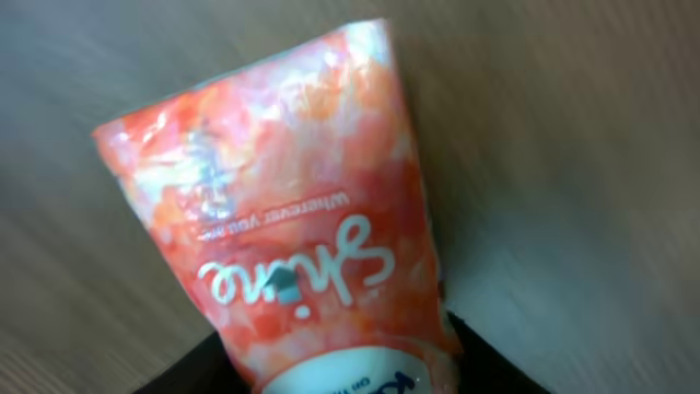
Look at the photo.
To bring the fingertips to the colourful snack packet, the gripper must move 1.3 centimeters to the left, 5.1 centimeters up and 1.7 centimeters back.
